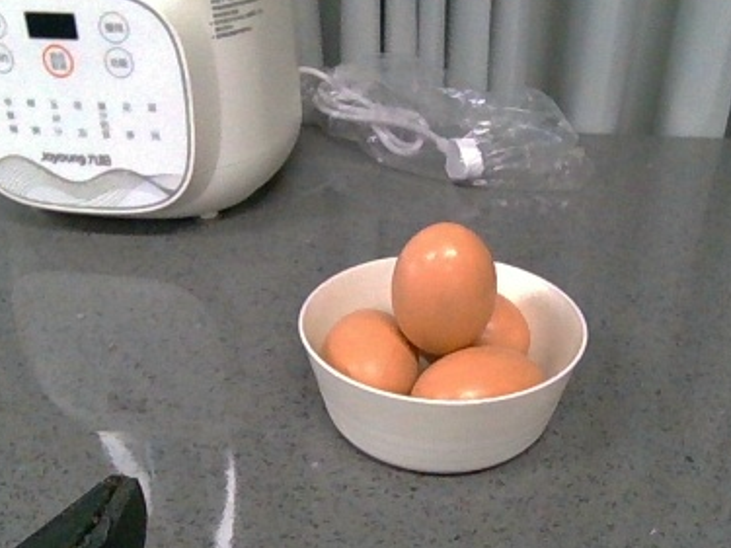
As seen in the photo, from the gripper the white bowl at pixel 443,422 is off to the right.
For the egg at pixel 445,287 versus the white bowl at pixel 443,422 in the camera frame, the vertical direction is up.
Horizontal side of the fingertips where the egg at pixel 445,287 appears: right
